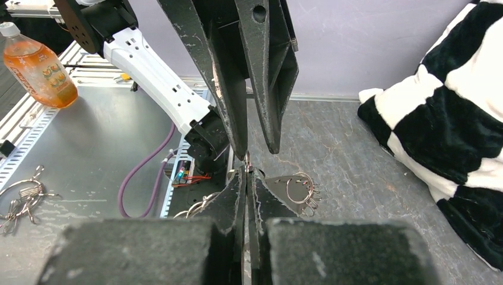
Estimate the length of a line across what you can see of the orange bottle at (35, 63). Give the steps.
Actual span ≈ 9.9 cm
Endpoints: (17, 79), (51, 50)
Apparent span = √((51 - 17)² + (79 - 50)²) = 45 px
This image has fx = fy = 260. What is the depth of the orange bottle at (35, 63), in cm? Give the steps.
Distance from the camera = focal length · actual span / apparent span = 260 · 9.9 / 45 = 57.2 cm
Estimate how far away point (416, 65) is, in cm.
69.6
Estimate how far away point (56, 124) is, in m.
0.63
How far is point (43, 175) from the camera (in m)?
0.54
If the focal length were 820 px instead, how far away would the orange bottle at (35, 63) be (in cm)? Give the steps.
Distance from the camera = focal length · actual span / apparent span = 820 · 9.9 / 45 = 180.4 cm
